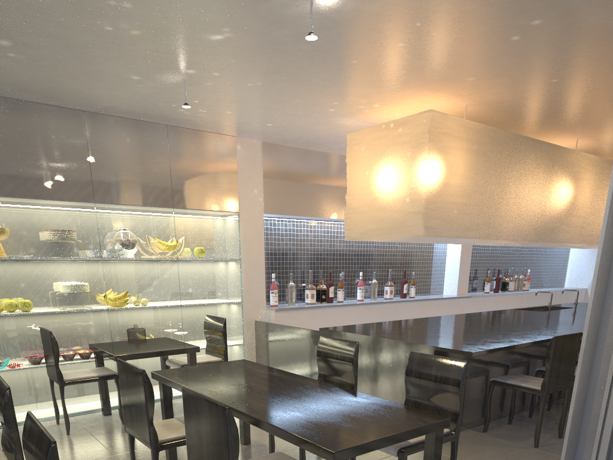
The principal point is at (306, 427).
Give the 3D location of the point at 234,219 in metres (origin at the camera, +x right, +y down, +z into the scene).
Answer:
(-0.36, -1.04, 2.45)

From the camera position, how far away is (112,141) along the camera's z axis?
2040mm

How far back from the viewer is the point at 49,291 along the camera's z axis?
6.68ft

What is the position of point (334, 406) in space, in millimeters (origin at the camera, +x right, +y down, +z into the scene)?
(70, -52, 1213)

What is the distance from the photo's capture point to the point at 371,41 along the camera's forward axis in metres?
1.34

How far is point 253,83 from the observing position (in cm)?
165

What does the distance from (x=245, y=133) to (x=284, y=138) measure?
0.21 m

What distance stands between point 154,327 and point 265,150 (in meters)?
1.06

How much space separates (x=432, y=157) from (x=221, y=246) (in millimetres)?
1103

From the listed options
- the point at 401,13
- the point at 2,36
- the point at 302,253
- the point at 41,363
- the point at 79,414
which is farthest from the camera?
the point at 302,253

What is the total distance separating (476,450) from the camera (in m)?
1.82

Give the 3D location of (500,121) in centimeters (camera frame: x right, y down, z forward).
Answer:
(83, -131, 210)

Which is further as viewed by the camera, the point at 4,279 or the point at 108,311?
the point at 108,311

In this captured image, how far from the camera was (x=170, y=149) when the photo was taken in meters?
2.19

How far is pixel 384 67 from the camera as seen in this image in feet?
5.00

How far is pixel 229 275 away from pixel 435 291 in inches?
72.8

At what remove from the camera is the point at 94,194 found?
205 cm

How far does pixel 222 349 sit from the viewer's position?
233cm

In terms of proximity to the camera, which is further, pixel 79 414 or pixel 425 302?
pixel 425 302

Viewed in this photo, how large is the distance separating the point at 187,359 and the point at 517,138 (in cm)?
166

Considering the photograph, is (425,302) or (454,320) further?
(425,302)

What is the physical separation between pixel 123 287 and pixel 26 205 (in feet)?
1.52

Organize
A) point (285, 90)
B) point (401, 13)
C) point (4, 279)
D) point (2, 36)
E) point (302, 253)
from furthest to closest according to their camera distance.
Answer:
point (302, 253), point (4, 279), point (285, 90), point (2, 36), point (401, 13)
